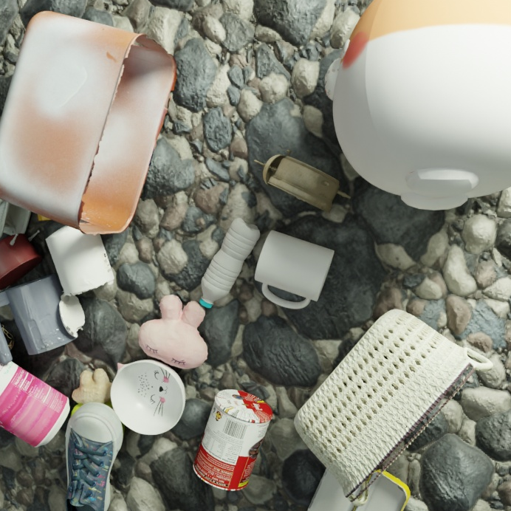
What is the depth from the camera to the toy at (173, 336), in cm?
100.1
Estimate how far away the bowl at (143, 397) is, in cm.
102.4
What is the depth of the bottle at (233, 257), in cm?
97.0
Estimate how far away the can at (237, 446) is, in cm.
98.7
